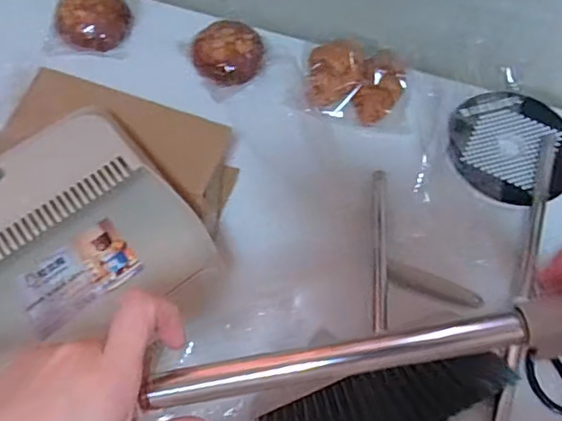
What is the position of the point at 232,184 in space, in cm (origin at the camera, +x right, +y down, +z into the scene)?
(-6.4, -3.4, 72.4)

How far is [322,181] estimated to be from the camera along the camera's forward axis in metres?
0.729

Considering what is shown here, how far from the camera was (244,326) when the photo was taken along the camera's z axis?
2.069ft

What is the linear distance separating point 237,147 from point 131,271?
256 millimetres

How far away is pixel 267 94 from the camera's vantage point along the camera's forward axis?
0.766m

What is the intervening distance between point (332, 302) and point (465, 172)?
0.249m

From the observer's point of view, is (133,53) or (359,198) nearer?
(359,198)

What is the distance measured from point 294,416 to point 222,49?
1.611 feet

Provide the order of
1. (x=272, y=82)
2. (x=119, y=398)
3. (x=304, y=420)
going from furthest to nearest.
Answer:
(x=272, y=82) > (x=304, y=420) > (x=119, y=398)

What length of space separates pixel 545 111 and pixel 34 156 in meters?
0.658

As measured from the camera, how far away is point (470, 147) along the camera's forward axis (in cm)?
74.9

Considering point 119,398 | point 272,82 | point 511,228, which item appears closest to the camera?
point 119,398

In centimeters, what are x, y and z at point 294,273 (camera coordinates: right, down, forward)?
(1.6, 7.8, 67.6)

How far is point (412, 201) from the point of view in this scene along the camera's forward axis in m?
0.695

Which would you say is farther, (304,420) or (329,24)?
(329,24)

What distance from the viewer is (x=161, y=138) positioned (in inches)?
25.55

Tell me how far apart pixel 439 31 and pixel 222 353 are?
49.9cm

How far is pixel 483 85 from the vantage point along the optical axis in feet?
2.537

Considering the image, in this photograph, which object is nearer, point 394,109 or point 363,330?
point 363,330

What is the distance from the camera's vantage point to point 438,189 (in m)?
0.687

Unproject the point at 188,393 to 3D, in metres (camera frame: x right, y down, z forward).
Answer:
(-0.049, 0.097, 0.291)

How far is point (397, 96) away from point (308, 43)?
16.2 centimetres

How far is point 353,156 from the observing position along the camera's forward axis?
0.744m
